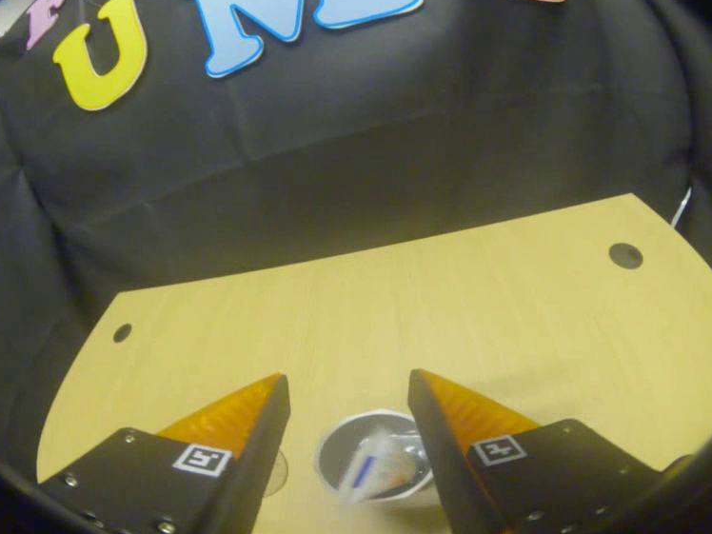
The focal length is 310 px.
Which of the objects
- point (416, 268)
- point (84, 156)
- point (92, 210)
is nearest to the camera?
point (416, 268)

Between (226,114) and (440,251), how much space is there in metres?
0.404

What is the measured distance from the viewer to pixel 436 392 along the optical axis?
0.396ft

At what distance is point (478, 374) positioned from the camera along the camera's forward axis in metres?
0.255

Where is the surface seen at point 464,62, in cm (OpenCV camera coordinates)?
(15.6, -31.2, 32.3)

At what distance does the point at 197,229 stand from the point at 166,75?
1.151 ft

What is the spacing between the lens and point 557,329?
0.849 ft

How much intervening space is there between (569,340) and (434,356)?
138mm

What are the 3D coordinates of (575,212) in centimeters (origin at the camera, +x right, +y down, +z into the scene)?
(33.3, -9.1, 38.4)

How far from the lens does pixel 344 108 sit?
38.5 centimetres

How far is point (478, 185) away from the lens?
1.441ft

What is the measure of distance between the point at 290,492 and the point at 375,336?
20.4 centimetres

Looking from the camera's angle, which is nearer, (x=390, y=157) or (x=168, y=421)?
(x=168, y=421)

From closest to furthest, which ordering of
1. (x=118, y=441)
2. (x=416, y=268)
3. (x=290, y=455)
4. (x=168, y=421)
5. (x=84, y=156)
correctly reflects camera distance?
(x=118, y=441) < (x=290, y=455) < (x=168, y=421) < (x=416, y=268) < (x=84, y=156)

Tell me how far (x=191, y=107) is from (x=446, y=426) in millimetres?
575

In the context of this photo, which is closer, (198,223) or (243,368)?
(243,368)

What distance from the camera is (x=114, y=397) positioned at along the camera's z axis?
0.311 meters

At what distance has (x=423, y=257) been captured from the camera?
41.7cm

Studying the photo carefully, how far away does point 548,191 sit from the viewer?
17.24 inches

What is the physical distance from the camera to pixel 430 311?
33.6 cm

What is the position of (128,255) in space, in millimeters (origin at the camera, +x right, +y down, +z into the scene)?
(-553, -33, 620)

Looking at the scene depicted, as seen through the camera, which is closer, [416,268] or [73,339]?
[416,268]

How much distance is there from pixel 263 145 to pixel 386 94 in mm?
204
